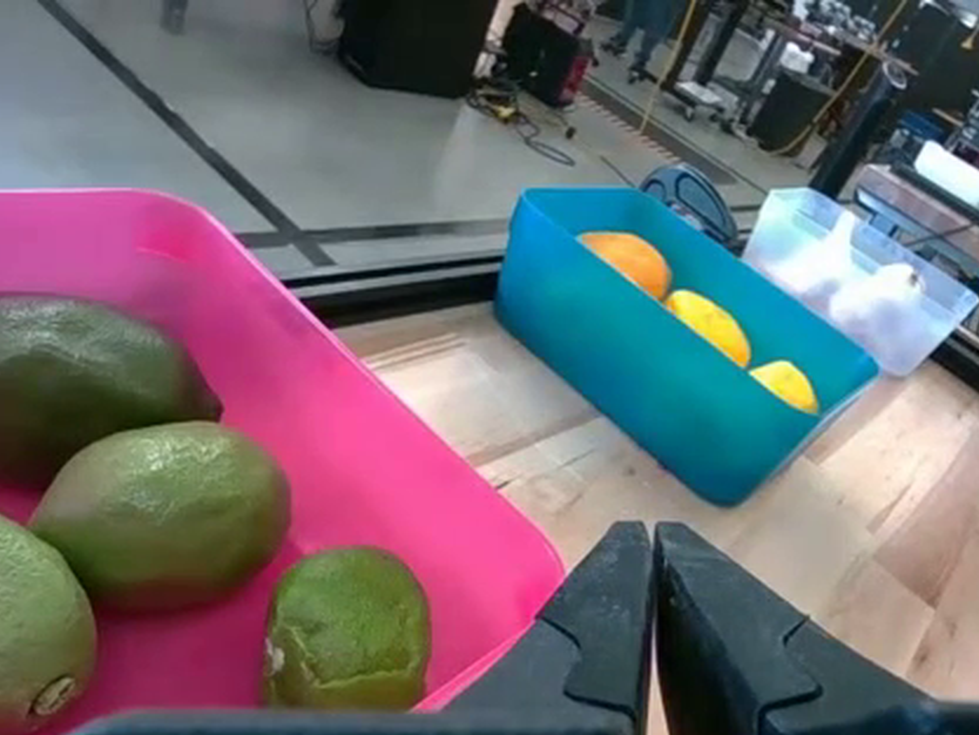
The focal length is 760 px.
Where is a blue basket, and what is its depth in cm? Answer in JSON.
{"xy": [693, 409], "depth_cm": 34.4}
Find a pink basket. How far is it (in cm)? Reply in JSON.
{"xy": [130, 247], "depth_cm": 22.9}
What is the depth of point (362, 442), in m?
0.22
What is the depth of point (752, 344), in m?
0.44
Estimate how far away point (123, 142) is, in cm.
212.1
